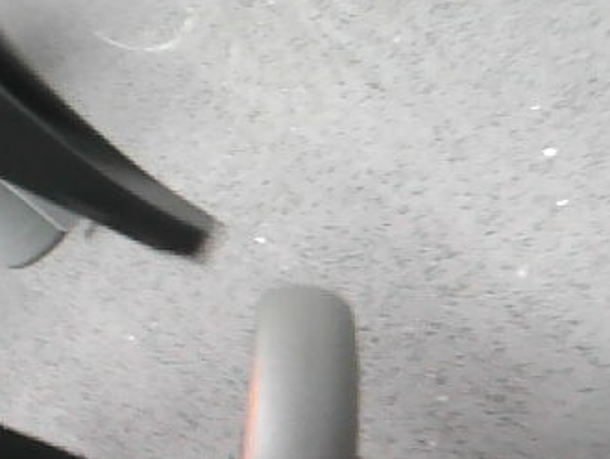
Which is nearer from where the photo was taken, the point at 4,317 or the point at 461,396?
the point at 461,396

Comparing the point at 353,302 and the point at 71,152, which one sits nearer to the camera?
the point at 71,152

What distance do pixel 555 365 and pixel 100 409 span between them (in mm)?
276

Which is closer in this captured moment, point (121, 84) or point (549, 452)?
point (549, 452)

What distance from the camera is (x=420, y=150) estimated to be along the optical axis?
505 mm

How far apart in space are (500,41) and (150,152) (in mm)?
273

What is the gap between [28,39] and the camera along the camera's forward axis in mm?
937

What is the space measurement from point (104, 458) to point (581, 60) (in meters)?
0.336

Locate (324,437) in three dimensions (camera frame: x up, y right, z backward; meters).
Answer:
(-0.019, 0.002, -0.082)

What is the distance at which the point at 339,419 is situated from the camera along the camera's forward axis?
84 millimetres

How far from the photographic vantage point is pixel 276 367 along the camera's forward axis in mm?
86

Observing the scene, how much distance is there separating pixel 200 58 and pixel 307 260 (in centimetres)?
26.4

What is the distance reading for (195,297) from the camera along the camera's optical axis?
1.780 ft

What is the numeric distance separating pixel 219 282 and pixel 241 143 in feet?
0.374

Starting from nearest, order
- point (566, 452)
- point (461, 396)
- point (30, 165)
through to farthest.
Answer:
point (30, 165), point (566, 452), point (461, 396)

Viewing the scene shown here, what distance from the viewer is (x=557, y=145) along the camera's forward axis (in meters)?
0.453

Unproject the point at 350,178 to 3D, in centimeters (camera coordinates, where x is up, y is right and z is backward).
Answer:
(2.9, 2.6, -52.5)

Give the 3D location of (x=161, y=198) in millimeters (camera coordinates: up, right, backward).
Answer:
(5, -24, -153)

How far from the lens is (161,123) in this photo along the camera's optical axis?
2.251 ft

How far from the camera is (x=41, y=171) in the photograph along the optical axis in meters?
0.144

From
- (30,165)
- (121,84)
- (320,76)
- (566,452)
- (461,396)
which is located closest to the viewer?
(30,165)

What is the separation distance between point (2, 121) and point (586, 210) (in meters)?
0.329

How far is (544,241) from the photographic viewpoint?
423 millimetres
